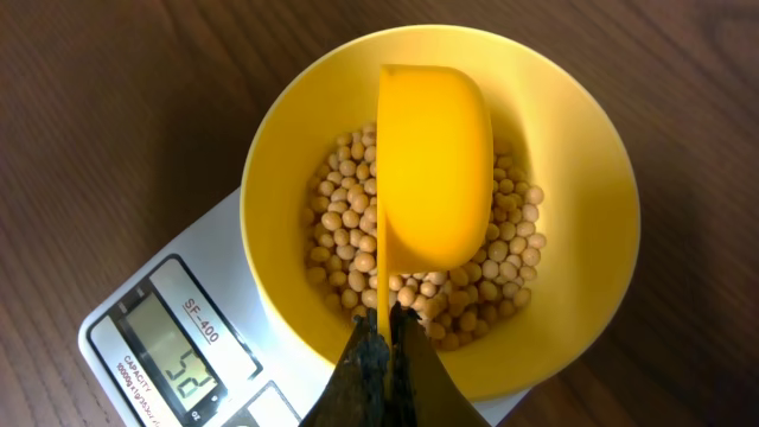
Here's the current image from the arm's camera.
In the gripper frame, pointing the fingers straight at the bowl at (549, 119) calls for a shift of 6.1cm right and 4.5cm up.
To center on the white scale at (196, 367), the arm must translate left.
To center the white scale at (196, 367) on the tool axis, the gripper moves 7.8cm left and 5.9cm down.
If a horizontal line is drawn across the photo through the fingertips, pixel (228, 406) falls below it.
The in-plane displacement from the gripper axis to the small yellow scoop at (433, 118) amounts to 1.4cm right and 5.3cm up.
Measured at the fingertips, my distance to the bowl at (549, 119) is 10.0cm.
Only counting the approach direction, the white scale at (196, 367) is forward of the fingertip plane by 5.0cm.
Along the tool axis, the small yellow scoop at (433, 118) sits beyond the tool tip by 2.3cm.
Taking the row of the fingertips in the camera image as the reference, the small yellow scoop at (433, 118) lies above it.
